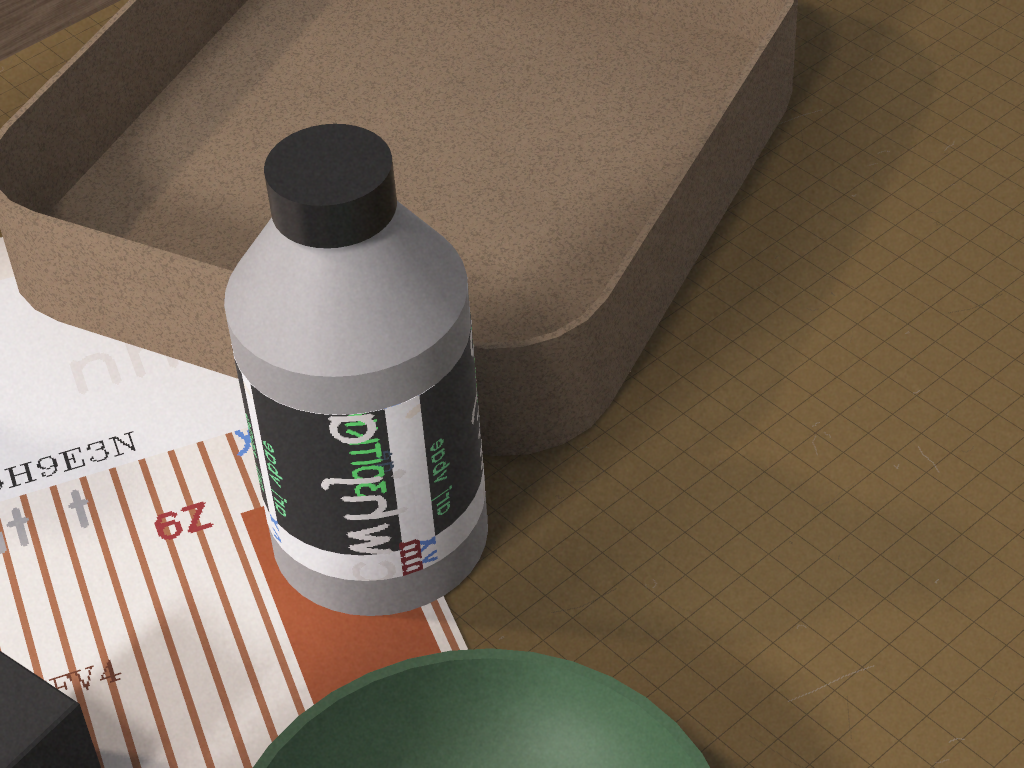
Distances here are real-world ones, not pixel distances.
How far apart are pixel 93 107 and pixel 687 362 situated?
8.59 inches

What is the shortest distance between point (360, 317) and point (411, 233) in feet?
0.082

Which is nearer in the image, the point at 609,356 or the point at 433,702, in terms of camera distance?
the point at 433,702

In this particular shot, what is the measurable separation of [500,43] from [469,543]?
23.7 centimetres

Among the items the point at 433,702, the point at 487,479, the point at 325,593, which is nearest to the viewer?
the point at 433,702

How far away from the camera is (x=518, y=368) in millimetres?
562

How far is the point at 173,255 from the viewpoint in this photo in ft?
1.933

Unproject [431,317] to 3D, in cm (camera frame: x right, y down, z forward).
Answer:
(-1.9, -1.6, 48.9)

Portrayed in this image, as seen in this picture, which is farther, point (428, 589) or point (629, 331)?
point (629, 331)

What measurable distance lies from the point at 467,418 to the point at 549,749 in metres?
0.086

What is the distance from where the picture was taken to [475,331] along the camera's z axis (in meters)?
0.619

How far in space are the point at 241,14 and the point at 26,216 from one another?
16.6 centimetres

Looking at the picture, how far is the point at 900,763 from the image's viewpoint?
0.509 meters

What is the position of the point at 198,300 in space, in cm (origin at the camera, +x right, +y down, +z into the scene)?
(-9.2, -2.4, 59.6)

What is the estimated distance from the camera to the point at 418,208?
661 mm

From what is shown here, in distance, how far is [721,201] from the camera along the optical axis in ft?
2.130

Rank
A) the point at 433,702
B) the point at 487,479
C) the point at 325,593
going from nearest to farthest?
the point at 433,702
the point at 325,593
the point at 487,479

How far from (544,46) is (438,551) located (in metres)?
0.245

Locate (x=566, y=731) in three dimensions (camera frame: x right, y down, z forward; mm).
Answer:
(13, 85, 501)

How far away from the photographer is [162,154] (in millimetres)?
687

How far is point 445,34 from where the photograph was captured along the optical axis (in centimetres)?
72.7

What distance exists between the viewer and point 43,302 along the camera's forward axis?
633 mm
